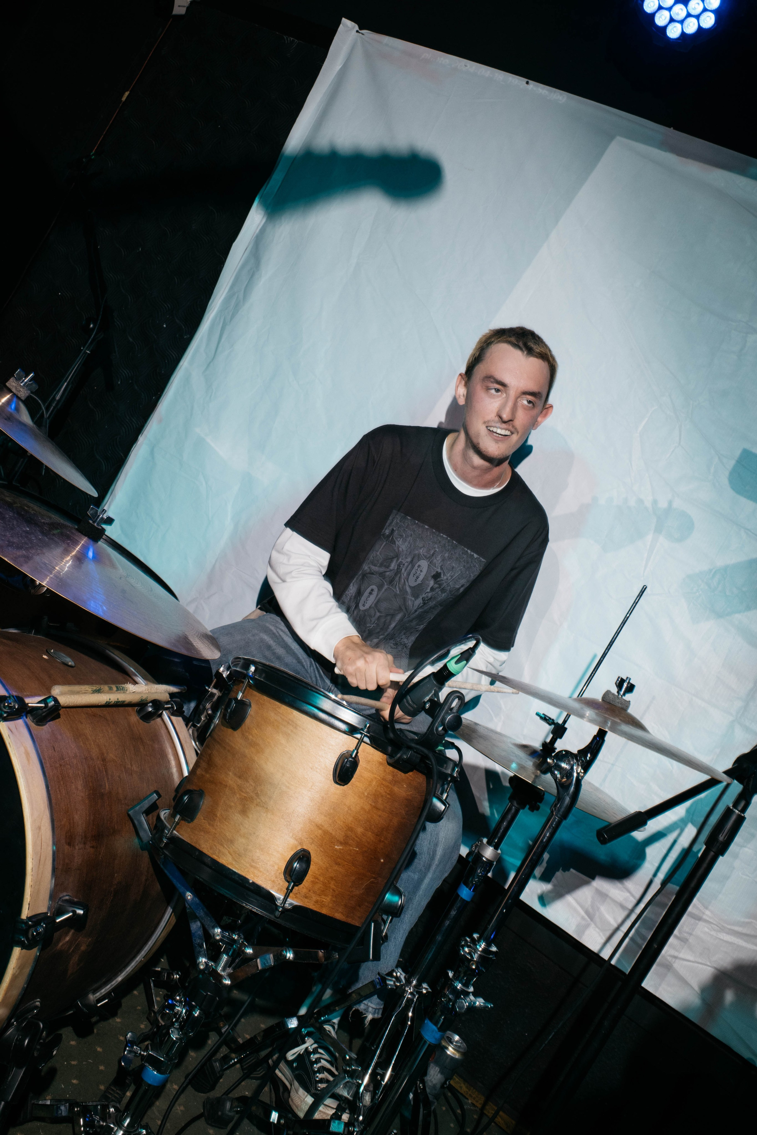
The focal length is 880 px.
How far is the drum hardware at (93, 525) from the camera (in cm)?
126.0
